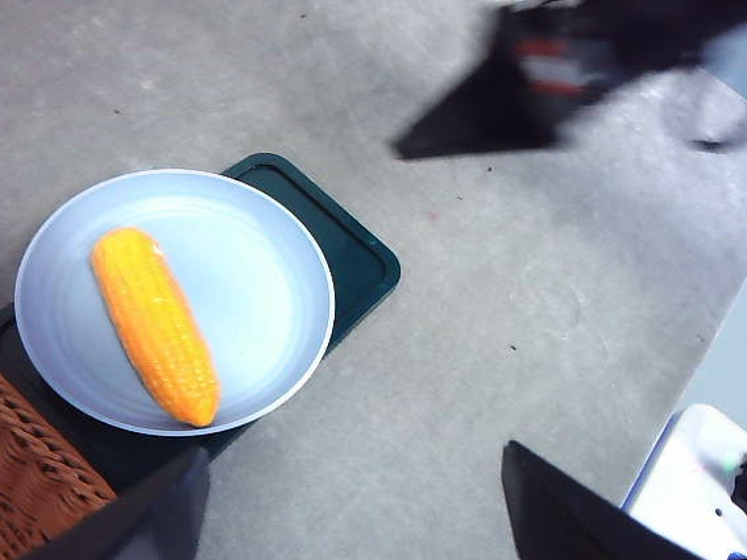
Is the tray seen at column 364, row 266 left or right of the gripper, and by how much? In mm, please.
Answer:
right by 4 mm
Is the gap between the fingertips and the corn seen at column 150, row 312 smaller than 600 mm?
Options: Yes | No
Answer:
Yes
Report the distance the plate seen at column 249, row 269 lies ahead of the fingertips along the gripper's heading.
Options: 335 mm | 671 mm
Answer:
335 mm
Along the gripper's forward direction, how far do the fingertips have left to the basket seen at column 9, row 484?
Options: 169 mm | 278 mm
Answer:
169 mm
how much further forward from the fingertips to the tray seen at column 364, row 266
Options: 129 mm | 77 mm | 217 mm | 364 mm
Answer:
364 mm
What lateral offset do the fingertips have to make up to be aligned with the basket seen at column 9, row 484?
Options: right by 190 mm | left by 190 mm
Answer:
left by 190 mm
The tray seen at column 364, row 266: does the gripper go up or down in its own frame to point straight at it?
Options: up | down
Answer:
down
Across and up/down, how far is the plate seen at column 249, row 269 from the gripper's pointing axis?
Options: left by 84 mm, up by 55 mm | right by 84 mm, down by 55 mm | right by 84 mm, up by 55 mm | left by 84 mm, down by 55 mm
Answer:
left by 84 mm, down by 55 mm
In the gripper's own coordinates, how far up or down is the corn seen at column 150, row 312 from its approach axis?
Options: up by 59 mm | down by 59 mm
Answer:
down by 59 mm
